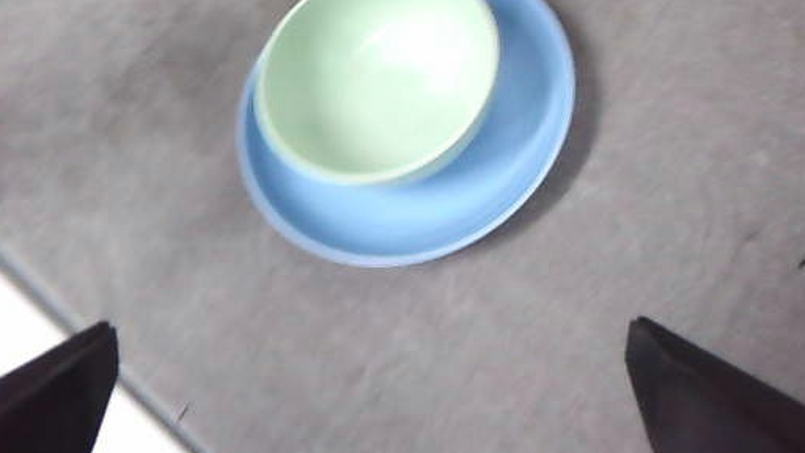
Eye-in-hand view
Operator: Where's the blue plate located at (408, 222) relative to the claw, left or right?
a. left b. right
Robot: b.
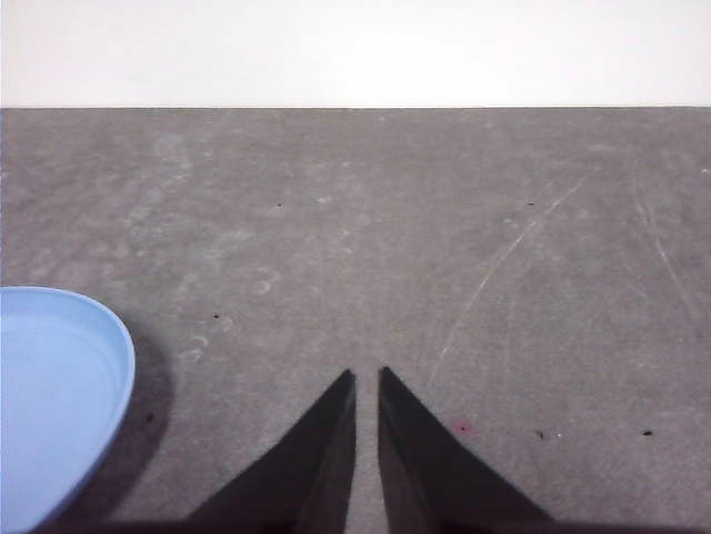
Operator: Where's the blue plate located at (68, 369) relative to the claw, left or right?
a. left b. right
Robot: a.
